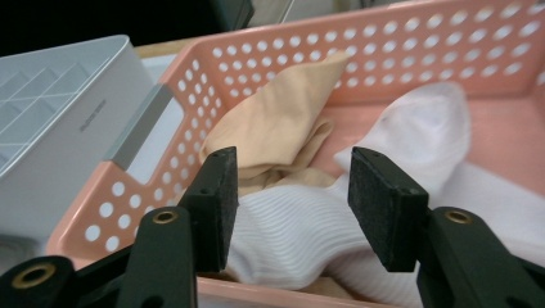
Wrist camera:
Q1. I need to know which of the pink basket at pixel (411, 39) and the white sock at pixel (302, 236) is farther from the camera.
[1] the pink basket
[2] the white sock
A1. 1

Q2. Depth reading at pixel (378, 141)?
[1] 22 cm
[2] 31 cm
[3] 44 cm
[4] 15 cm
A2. 1

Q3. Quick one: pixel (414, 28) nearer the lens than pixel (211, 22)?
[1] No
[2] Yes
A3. 2

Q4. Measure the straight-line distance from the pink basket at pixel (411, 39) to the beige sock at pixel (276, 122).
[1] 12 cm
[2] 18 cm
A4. 1

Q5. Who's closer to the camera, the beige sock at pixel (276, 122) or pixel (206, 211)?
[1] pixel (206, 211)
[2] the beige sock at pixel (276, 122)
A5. 1

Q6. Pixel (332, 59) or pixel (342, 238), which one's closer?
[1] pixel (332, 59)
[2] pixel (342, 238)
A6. 2

